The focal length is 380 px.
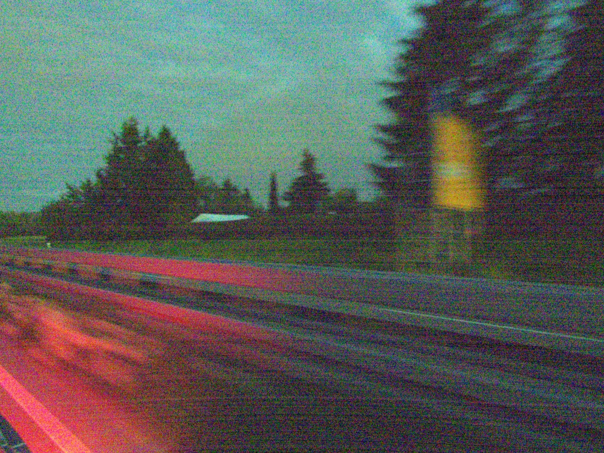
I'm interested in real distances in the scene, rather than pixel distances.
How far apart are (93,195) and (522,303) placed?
49405 mm

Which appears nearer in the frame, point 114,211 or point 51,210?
point 114,211

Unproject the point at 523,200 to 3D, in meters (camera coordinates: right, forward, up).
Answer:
(11.25, 19.67, 1.28)

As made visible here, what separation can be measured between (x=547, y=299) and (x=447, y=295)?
2.79 meters

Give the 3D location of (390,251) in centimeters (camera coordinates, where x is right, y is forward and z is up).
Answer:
(408, 1767, -115)

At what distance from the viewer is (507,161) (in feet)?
63.0

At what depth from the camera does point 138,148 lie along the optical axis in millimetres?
47505

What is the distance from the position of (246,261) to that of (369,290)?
405 inches

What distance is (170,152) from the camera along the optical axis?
38.9 meters

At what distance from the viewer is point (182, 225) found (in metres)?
37.9

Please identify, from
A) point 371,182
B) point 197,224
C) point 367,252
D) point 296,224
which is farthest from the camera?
point 197,224

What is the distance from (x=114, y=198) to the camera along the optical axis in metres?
43.9

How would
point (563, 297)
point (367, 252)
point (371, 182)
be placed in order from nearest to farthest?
point (563, 297) → point (367, 252) → point (371, 182)

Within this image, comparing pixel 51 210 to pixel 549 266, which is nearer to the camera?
pixel 549 266

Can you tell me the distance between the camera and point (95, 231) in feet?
157

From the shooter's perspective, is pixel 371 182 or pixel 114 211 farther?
pixel 114 211

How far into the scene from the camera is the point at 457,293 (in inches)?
456

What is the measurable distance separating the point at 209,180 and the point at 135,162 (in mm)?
9868

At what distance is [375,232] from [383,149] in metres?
5.30

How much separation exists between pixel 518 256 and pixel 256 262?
483 inches

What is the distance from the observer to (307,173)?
1710 inches

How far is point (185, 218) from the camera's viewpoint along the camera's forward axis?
3826 centimetres

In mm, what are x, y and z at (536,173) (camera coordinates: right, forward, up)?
(11678, 19306, 2590)
